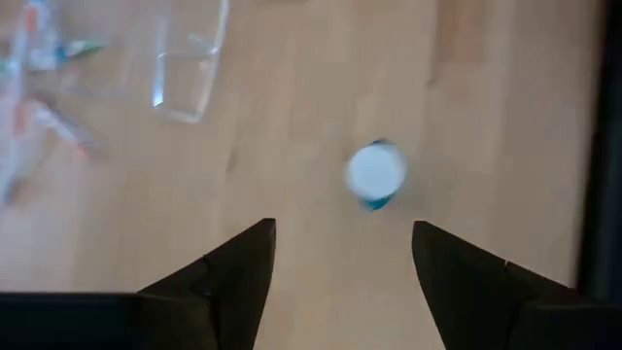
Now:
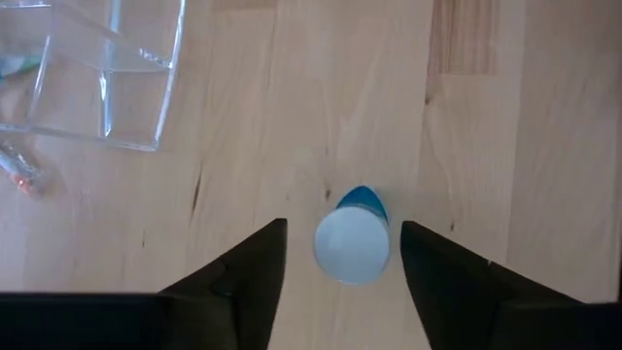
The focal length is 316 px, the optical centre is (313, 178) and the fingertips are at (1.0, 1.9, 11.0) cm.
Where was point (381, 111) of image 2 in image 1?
[391, 91]
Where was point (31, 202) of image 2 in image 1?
[87, 164]
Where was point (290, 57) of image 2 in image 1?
[315, 47]
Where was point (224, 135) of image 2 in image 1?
[258, 109]
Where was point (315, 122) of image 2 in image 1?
[335, 98]
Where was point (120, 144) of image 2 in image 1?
[170, 114]
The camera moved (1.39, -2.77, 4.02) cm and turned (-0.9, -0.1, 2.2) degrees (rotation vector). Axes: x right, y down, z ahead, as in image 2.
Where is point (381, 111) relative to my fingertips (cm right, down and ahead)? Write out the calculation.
Same point in image 1: (391, 91)
Lens distortion: small
With the camera's turn undone = (391, 91) rotated by (0.9, 0.1, -2.2) degrees = (388, 83)
Parallax in y = 83 - 111 = -28 px
Pixels from centre = 83 - 178 = -95 px
Depth = (focal length * move down - pixels from centre * move ahead) / parallax = (316 * (-2.77) - (-95) * 4.02) / (-28) = (-875.32 - (-381.9)) / (-28) = -493.42 / (-28) = 17.6 cm
Right of the camera = (x - centre x) * depth / focal length = (381 - 313) * 17.6 / 316 = 3.8 cm
Down from the camera = (y - centre y) * depth / focal length = (111 - 178) * 17.6 / 316 = -3.7 cm
From the fingertips = (right, down, depth) - fingertips = (3.8, -3.7, 17.6) - (1.0, 1.9, 11.0) = (2.8, -5.6, 6.6) cm
Between the fingers? no
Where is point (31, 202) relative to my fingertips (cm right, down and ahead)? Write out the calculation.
Same point in image 1: (87, 164)
Lens distortion: small
With the camera's turn undone = (87, 164) rotated by (0.9, 0.1, -2.2) degrees = (87, 168)
Parallax in x = 87 - 31 = 56 px
Pixels from centre = 87 - 313 = -226 px
Depth = (focal length * move right - pixels from centre * move ahead) / parallax = (316 * 1.39 - (-226) * 4.02) / 56 = (439.24 - (-908.52)) / 56 = 1347.76 / 56 = 24.1 cm
Right of the camera ~ -21.9 cm
Down from the camera ~ 1.9 cm
From the fingertips = (right, down, depth) - fingertips = (-21.9, 1.9, 24.1) - (1.0, 1.9, 11.0) = (-22.9, 0.0, 13.1) cm
Between the fingers? no
